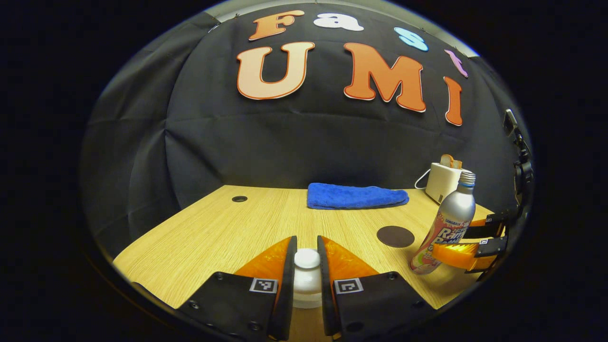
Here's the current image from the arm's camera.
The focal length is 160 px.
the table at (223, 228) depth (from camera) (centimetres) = 31
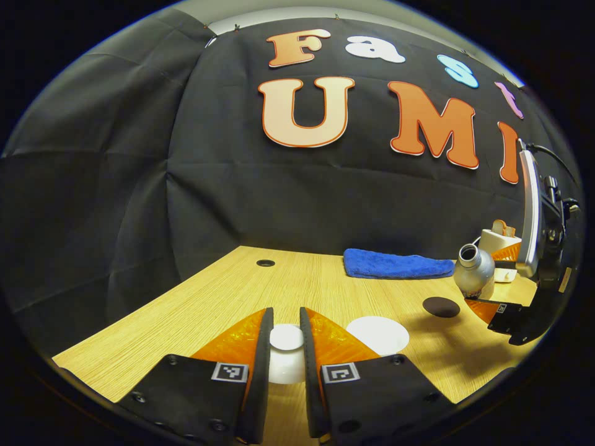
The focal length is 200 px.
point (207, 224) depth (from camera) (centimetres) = 66
